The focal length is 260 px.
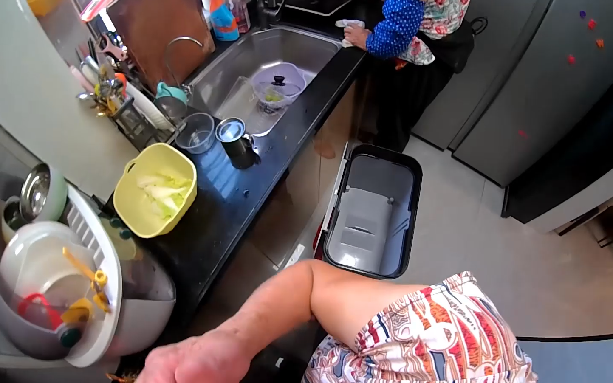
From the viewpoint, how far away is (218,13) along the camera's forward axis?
2.423 ft

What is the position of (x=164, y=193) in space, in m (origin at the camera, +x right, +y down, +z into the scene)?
(-0.357, 0.005, 0.590)

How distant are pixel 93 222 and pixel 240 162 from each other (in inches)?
16.63

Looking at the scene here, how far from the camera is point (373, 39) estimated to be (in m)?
0.661

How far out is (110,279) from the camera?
0.290 meters

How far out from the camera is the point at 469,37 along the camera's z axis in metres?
0.595

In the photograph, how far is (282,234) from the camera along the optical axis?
122.7 centimetres

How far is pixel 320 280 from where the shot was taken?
301mm

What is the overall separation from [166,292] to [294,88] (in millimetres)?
837

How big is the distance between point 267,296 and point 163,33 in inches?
31.36

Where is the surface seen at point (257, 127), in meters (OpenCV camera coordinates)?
(-0.177, -0.234, 0.924)

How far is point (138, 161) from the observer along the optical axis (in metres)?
0.569

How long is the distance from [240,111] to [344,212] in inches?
21.75

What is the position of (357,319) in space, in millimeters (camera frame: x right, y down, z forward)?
(48, 122, 225)

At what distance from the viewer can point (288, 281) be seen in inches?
10.95

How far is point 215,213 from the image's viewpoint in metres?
0.593
